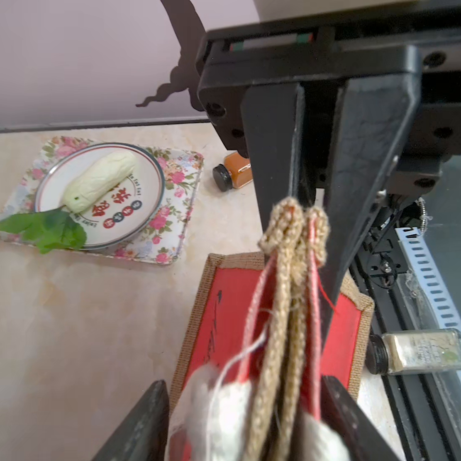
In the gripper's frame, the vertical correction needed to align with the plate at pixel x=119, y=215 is 8 centimeters down.
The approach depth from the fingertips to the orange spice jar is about 39 centimeters.
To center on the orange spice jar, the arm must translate left.
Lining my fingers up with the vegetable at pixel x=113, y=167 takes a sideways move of 20 centimeters left.
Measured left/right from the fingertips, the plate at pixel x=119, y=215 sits 19 centimeters left.
